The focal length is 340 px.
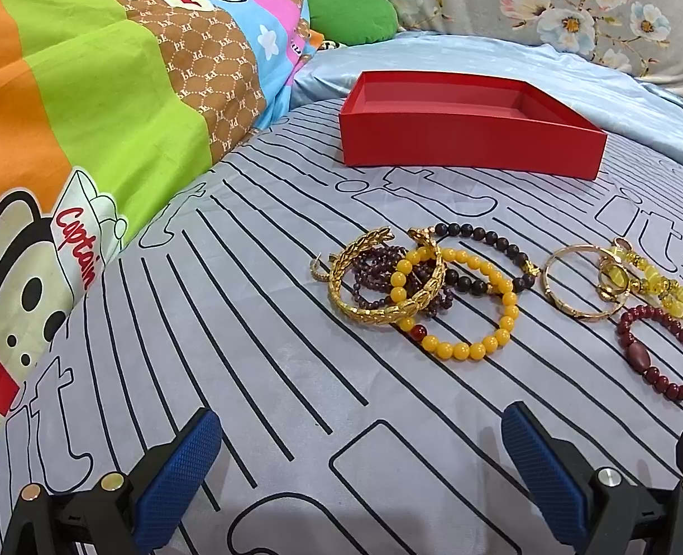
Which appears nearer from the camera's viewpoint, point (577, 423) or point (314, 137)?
point (577, 423)

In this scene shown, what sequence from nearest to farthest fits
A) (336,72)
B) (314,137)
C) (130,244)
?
(130,244)
(314,137)
(336,72)

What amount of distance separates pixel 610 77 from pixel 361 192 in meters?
1.081

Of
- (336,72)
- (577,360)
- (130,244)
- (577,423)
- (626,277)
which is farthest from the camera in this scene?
(336,72)

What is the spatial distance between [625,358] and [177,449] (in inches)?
7.71

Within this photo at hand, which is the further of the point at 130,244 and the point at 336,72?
the point at 336,72

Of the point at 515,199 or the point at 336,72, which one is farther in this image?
the point at 336,72

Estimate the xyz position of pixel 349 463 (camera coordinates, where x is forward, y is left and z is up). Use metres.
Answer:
(0.114, -0.002, -0.068)

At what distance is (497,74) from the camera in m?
0.483

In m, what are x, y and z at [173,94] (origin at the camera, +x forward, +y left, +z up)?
(0.311, 0.187, 0.207)

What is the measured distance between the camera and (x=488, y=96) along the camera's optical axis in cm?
41.6

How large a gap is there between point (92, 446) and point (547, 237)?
28.9 cm

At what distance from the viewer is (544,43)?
846 millimetres

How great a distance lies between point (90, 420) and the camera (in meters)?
0.131

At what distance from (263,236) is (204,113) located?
0.206 meters

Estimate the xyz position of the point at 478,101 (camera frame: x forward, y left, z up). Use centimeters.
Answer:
(42.3, -19.3, 26.0)

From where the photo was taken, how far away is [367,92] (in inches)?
17.42

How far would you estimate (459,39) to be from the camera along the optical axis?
0.898m

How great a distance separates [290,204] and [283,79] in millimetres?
357

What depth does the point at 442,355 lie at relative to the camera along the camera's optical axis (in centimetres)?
14.2

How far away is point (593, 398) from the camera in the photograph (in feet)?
0.377

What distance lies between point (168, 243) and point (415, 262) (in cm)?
17.8

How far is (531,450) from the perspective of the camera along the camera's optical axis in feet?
0.264
